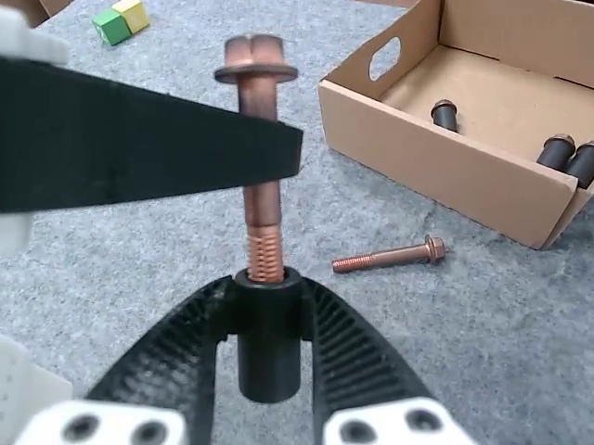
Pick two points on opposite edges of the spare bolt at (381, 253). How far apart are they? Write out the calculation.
Physical size ≈ 7.0 cm
Opposite edges: (334, 259), (445, 247)
Size in the image = sqrt((445 - 334)^2 + (259 - 247)^2) = 112 px
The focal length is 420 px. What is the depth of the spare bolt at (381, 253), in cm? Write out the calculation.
Depth = focal length * physical size / size in the image = 420 * 7.0 / 112 = 26.2 cm
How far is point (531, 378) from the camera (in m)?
0.222
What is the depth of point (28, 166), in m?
0.066
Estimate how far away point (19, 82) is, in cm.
6.4
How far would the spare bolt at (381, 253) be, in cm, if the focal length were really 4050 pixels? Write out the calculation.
Depth = focal length * physical size / size in the image = 4050 * 7.0 / 112 = 253.1 cm
